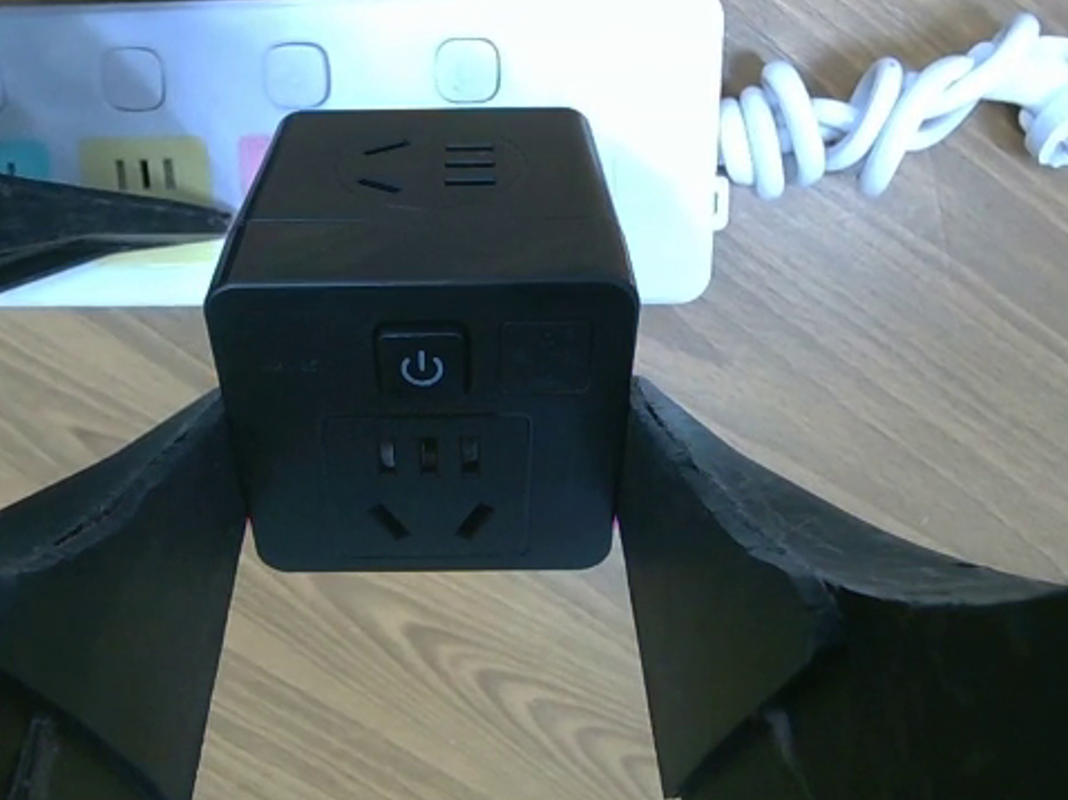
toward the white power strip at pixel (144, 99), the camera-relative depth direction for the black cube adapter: farther
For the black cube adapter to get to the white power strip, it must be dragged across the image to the left.
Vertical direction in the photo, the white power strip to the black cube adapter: down.
